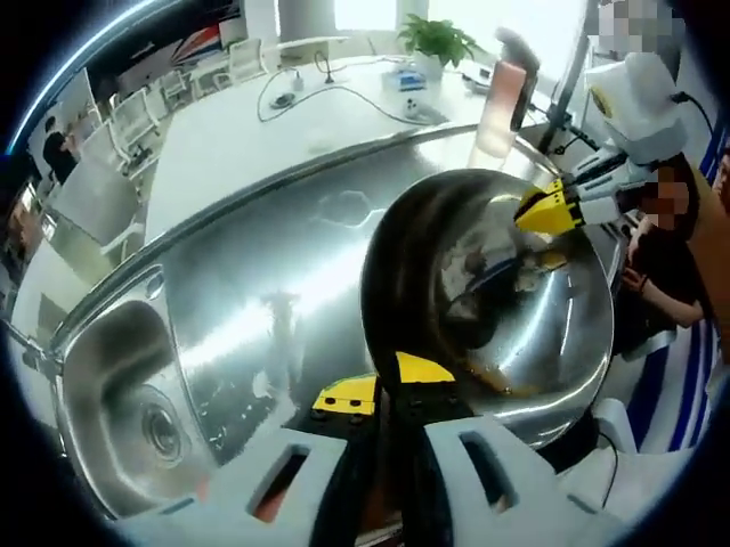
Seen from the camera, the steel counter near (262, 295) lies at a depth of 9 inches.
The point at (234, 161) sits 16 inches from the camera.
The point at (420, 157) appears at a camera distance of 14 inches.
